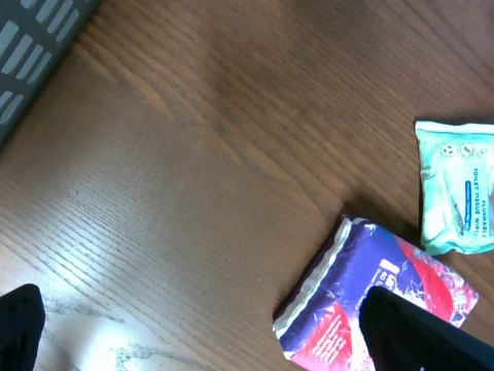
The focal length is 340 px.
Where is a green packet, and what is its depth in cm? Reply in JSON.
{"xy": [466, 150], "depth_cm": 30.2}
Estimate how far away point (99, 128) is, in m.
0.294
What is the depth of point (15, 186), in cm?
29.2
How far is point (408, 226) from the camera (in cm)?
32.6
